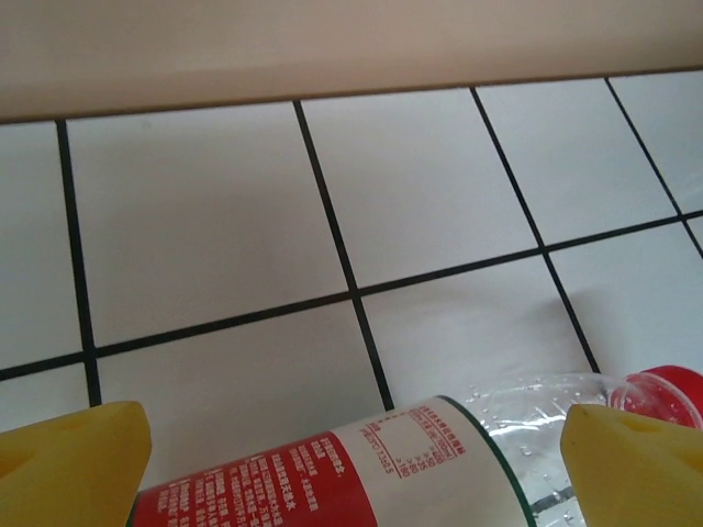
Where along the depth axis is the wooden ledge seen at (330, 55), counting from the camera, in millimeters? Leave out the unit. 196
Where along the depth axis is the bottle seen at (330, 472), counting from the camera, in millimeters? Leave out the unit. 92
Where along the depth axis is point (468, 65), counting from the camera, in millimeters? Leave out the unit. 230
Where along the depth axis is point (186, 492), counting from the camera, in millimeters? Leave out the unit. 88
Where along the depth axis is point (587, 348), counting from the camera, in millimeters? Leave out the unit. 199
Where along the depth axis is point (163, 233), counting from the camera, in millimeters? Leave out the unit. 170
